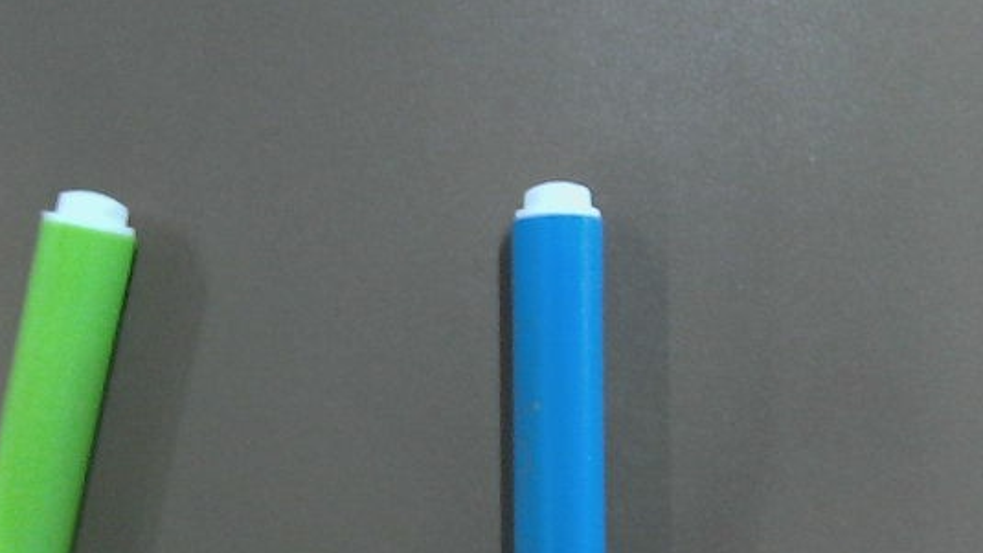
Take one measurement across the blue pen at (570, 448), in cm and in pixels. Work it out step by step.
Actual size ~ 1.5 cm
Opposite edges: (515, 449), (603, 448)
Size in pixels = sqrt((603 - 515)**2 + (449 - 448)**2) = 88 px
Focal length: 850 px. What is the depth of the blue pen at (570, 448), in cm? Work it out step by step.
Depth = focal length * actual size / size in pixels = 850 * 1.5 / 88 = 14.5 cm
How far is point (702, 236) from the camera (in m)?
0.155
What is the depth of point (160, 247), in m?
0.156
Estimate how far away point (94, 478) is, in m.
0.153
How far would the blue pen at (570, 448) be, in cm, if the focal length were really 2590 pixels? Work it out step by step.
Depth = focal length * actual size / size in pixels = 2590 * 1.5 / 88 = 44.1 cm
